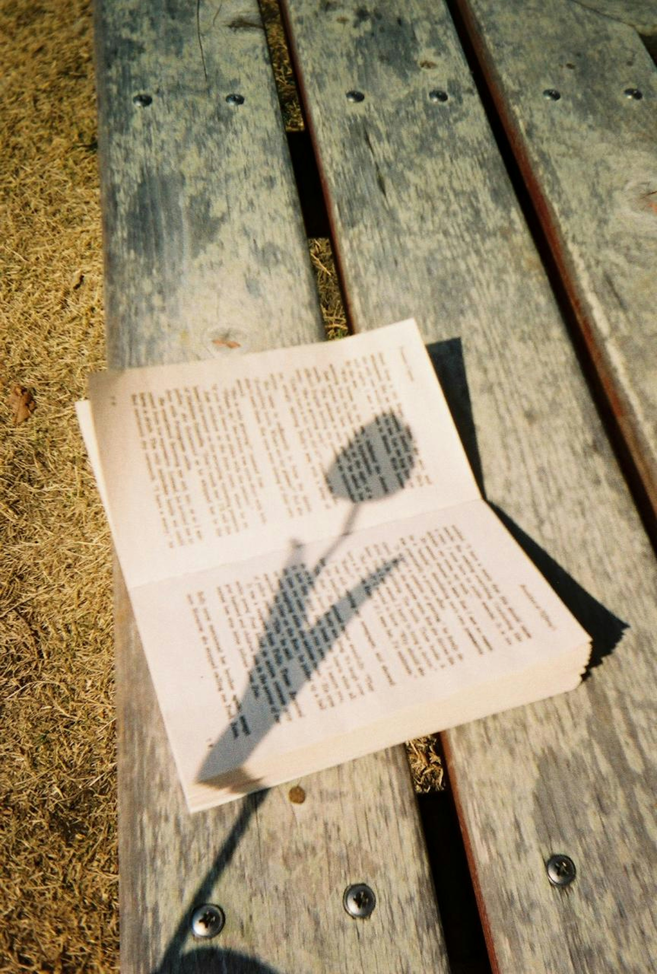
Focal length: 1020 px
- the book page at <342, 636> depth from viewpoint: 43.3 cm
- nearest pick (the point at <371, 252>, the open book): the open book
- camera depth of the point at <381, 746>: 42.4 cm
